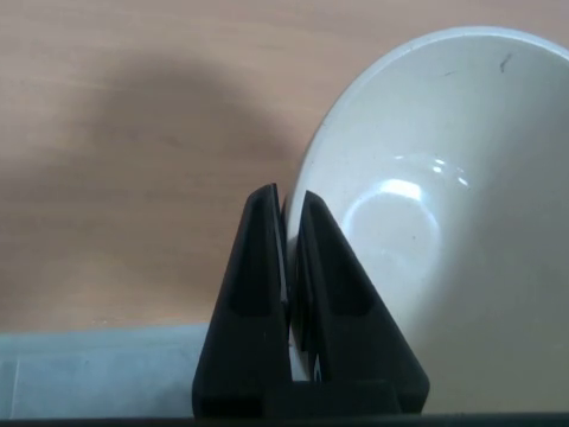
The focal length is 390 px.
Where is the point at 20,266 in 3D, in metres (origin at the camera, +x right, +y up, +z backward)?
(-0.113, -0.023, -0.156)

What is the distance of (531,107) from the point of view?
0.438 ft

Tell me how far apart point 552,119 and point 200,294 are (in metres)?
0.154

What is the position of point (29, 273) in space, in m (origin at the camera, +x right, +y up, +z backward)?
(-0.110, -0.026, -0.157)

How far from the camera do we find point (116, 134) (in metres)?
0.198

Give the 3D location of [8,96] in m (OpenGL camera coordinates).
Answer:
(-0.139, 0.059, -0.184)

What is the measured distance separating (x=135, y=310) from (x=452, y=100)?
0.499 ft

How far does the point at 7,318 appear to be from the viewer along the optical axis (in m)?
0.148

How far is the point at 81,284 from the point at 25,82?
0.369 feet

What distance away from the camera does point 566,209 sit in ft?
0.468

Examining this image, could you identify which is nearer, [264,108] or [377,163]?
[377,163]

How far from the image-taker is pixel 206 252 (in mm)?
191

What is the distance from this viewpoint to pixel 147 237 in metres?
0.183

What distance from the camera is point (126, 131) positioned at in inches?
7.91

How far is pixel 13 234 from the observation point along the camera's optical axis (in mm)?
160

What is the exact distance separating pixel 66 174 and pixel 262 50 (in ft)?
0.508

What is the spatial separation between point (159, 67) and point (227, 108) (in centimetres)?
4.7

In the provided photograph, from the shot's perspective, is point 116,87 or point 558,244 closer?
point 558,244

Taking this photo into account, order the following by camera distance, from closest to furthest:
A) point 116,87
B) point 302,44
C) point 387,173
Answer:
1. point 387,173
2. point 116,87
3. point 302,44

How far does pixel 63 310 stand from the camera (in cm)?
15.7

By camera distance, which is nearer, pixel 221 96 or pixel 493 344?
pixel 493 344

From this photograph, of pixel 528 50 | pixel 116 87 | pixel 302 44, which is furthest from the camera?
pixel 302 44

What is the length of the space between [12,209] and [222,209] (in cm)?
9.8
